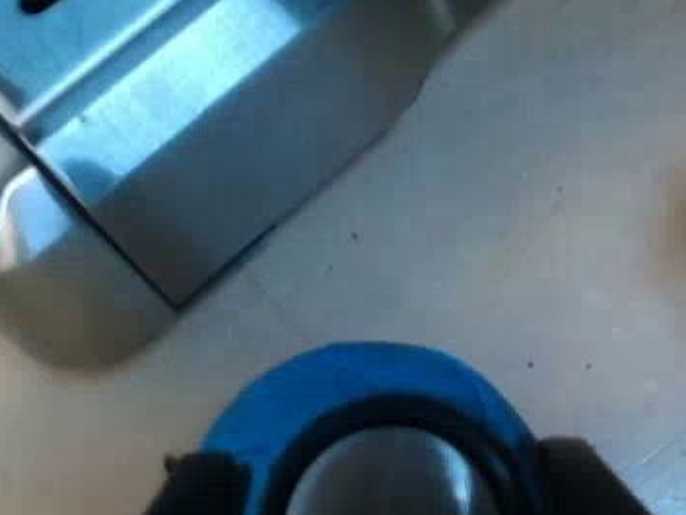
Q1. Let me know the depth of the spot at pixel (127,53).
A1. 17.2 centimeters

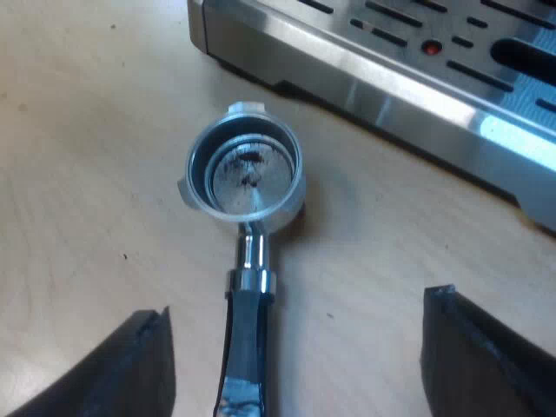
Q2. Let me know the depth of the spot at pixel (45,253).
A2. 33.2 centimeters

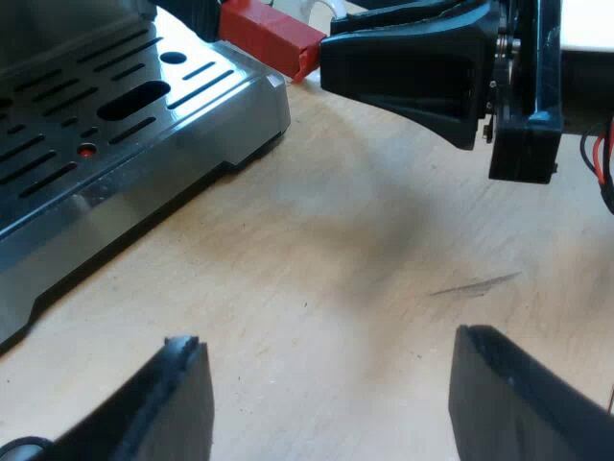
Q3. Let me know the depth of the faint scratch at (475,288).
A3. 37.8 centimeters

